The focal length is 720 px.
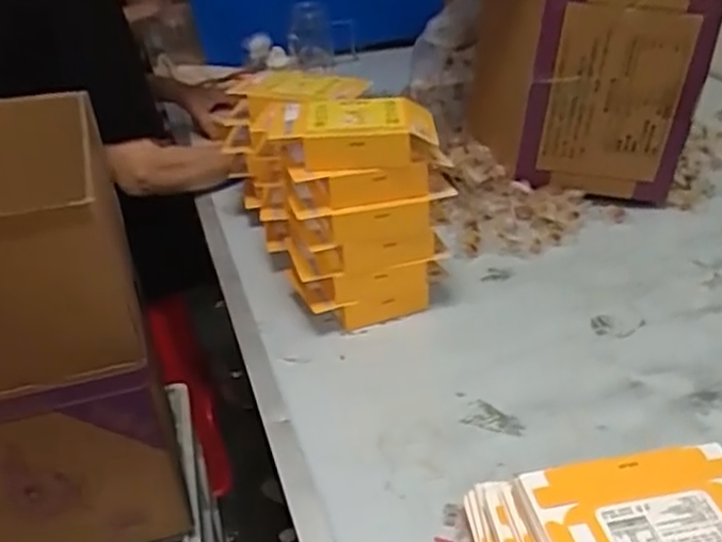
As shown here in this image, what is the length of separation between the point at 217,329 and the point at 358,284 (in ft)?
3.229

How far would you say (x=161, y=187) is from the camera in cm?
108.1

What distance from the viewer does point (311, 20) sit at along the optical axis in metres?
1.746

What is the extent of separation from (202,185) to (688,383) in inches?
28.38

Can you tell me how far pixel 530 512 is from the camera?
488 millimetres

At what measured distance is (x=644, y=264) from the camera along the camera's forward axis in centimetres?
89.8

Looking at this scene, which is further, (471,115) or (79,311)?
(471,115)

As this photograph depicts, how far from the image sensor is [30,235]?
2.026 ft

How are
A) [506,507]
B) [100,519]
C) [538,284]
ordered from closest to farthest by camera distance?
1. [506,507]
2. [100,519]
3. [538,284]

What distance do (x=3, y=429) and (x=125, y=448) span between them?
0.370 ft

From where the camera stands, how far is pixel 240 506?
1.347 m

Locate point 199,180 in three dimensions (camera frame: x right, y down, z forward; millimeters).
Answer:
(-229, -124, 1083)

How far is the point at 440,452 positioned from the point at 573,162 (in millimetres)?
534

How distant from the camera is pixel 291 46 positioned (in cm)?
166.5

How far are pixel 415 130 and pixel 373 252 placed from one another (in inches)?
5.10

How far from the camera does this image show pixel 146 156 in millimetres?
1035

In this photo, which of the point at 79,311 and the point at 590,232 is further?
the point at 590,232

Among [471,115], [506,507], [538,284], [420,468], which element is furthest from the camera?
[471,115]

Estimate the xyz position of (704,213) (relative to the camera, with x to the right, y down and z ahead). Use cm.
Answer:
(48.9, -7.9, 101.3)

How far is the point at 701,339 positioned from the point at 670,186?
34.8 cm

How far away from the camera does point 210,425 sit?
142.1 centimetres

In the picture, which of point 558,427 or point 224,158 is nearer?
point 558,427

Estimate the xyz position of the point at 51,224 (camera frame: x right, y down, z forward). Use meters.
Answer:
(-0.249, -0.034, 0.614)
